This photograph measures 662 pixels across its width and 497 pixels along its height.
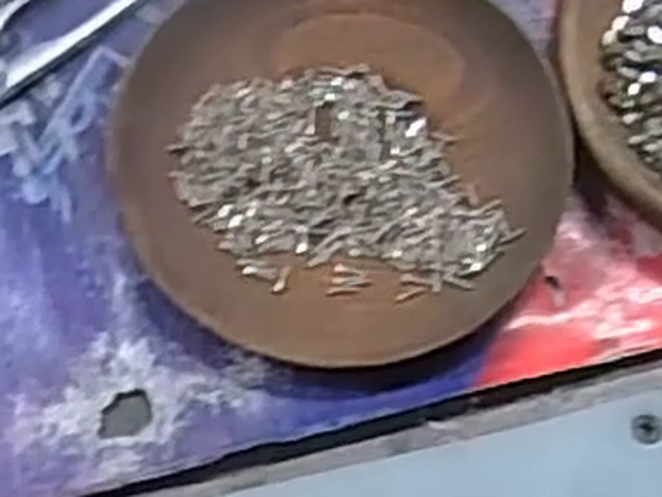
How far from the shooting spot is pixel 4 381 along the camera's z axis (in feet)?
1.006

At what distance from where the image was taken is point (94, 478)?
0.973 ft

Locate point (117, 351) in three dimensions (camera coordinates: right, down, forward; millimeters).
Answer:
(-55, 27, 309)

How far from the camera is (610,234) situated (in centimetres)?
32.4

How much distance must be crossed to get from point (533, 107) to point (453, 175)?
28 millimetres

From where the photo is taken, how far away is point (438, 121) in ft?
1.076

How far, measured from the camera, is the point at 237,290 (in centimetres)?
30.8

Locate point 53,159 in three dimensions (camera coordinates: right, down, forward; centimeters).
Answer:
(-7.7, -2.4, 32.8)

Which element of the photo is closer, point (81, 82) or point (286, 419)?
point (286, 419)

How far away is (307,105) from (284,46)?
0.76 inches

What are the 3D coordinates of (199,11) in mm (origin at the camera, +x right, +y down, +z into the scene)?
(-36, -65, 329)

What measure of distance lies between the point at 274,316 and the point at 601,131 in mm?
99

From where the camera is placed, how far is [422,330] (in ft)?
0.999

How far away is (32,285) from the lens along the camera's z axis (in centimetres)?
31.7

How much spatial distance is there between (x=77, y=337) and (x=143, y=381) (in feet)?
0.071

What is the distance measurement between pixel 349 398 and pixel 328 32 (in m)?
0.103

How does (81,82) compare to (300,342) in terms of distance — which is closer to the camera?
(300,342)

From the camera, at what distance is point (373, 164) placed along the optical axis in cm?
32.3

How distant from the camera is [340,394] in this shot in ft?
0.998

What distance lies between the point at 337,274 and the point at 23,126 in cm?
9.8
